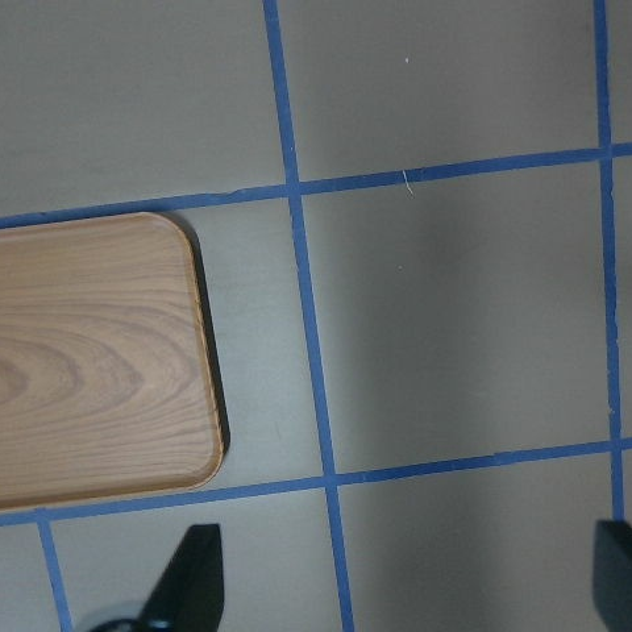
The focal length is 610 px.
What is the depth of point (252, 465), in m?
0.50
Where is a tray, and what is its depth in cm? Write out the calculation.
Position in the image: (65, 369)
Opposite edges: (49, 224), (81, 499)
Span in pixels = √((81 - 49)² + (499 - 224)²) = 277 px
Physical span ≈ 22.5 cm
Distance from the camera = focal length · physical span / span in pixels = 610 · 22.5 / 277 = 49.5 cm
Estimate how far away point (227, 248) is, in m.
0.47
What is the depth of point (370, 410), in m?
0.50
